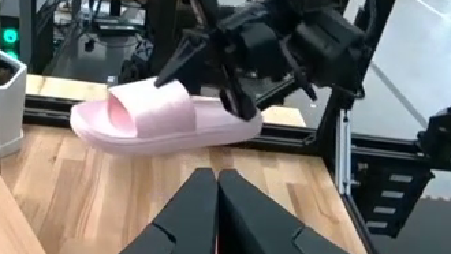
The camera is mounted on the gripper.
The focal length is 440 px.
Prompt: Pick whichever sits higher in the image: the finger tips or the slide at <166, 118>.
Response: the slide at <166, 118>

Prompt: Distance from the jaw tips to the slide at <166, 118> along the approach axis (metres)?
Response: 0.384 metres

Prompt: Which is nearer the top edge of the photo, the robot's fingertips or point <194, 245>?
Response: the robot's fingertips

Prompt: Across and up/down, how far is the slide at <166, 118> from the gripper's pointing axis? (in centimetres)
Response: left: 3.0 centimetres / down: 12.3 centimetres

